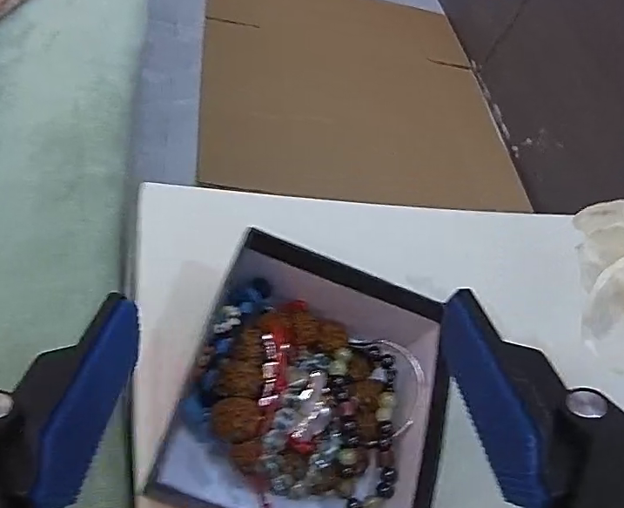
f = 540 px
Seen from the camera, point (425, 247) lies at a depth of 34 cm.
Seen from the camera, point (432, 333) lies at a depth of 25 cm.
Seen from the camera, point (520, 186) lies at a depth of 111 cm.
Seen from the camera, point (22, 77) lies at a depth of 30 cm.
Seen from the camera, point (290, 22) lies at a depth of 115 cm.
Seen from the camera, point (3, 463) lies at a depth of 7 cm.
